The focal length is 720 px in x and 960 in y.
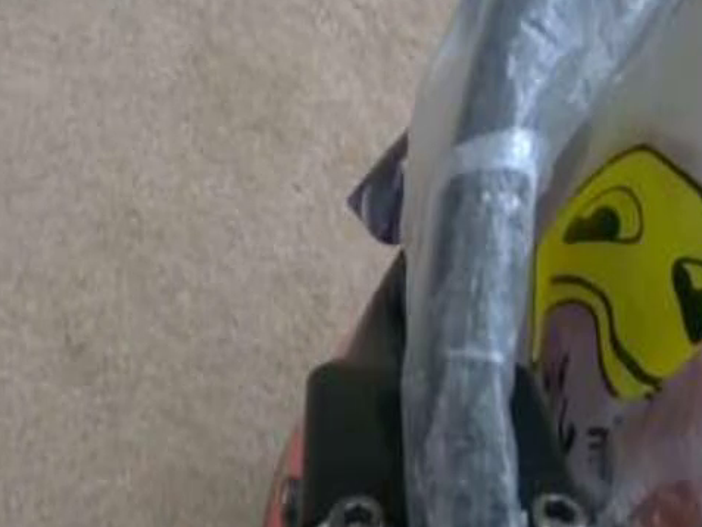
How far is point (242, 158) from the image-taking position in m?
0.45

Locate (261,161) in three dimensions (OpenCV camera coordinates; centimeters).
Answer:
(-5.6, -4.7, 45.5)

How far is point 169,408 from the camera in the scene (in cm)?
39.0

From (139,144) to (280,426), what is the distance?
15.4 centimetres

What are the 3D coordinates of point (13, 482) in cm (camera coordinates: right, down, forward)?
(-17.3, 8.4, 35.9)

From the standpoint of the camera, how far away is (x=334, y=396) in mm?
111

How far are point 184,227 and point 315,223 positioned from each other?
8.0cm

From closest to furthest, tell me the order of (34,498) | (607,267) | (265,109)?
(607,267) → (34,498) → (265,109)

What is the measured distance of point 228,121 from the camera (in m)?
0.46

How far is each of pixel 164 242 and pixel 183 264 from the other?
15mm

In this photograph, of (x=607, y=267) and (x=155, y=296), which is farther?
(x=155, y=296)

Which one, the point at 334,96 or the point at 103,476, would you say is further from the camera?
the point at 334,96

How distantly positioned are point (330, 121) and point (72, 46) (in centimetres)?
16.3

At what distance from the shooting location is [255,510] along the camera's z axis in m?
0.38

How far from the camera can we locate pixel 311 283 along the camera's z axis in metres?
0.44

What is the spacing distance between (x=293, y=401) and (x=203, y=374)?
0.170ft

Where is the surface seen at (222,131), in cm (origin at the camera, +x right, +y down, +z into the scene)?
(-8.0, -6.1, 45.5)

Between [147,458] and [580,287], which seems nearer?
[580,287]

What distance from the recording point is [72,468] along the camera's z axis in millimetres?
368

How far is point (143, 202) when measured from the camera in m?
0.43

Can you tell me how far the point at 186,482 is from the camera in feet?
1.25

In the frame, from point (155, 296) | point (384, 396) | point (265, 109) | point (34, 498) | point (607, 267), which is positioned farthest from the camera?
point (265, 109)

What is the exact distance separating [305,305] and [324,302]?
0.01 meters
